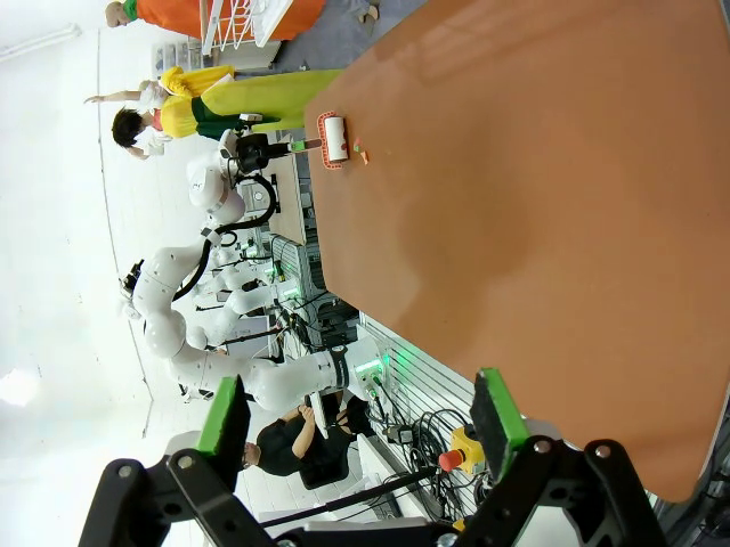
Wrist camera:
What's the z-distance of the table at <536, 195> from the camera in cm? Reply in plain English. About 44.4cm.
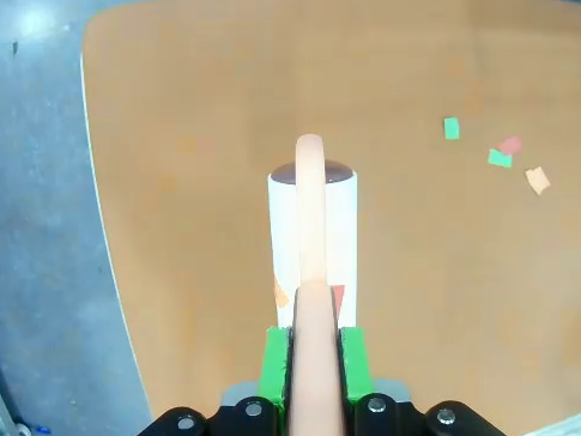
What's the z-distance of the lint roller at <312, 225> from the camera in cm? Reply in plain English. About 15.4cm.
